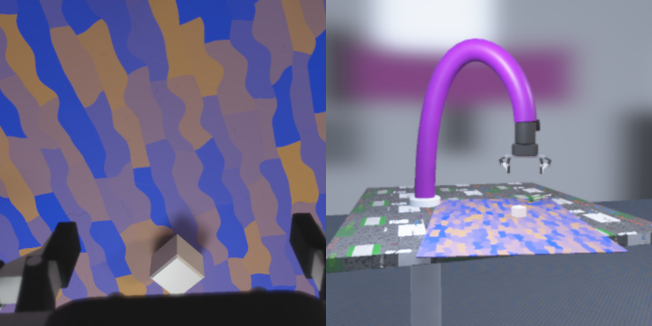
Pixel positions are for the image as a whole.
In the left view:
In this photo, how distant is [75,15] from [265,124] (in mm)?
126

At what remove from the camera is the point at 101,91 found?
0.722ft

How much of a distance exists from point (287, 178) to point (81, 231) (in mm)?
145

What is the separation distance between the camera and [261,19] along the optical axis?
0.201 meters

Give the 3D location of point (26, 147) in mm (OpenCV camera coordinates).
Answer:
(-85, -10, 236)

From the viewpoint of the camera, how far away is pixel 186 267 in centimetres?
23.6

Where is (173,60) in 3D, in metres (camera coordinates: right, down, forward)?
(0.006, -0.059, 0.211)

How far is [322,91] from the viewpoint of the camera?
0.702 ft

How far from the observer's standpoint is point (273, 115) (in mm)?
221

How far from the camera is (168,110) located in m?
0.223

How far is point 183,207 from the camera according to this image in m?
0.248

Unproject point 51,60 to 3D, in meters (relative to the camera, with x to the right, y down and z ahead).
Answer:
(-0.064, -0.059, 0.214)

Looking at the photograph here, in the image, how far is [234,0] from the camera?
19.8cm

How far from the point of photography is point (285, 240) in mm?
255
